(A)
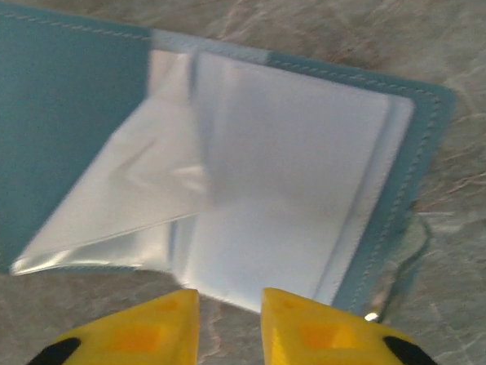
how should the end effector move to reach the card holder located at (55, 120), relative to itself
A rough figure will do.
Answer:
left: 7 centimeters, then up: 4 centimeters, then forward: 6 centimeters
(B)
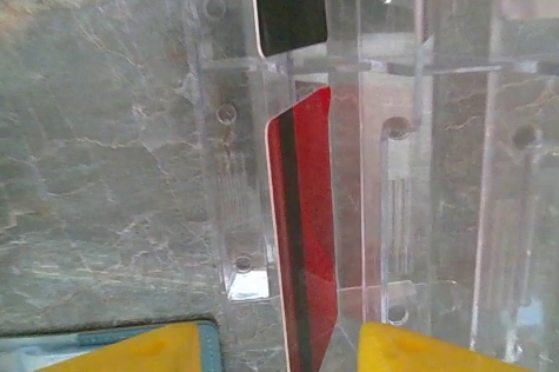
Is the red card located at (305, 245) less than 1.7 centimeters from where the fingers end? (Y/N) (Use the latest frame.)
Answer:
N
